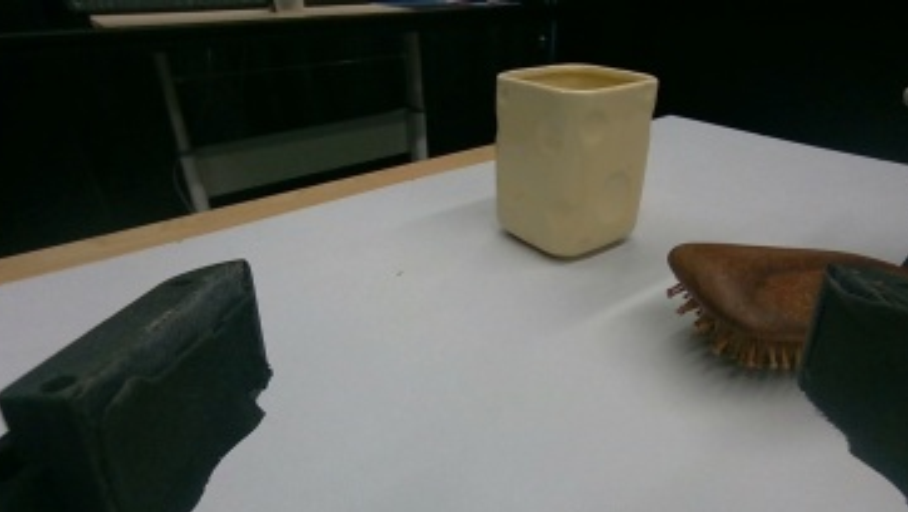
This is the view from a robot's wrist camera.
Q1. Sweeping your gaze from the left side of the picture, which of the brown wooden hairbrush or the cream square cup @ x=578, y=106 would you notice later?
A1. the brown wooden hairbrush

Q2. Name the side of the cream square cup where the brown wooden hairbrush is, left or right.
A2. right

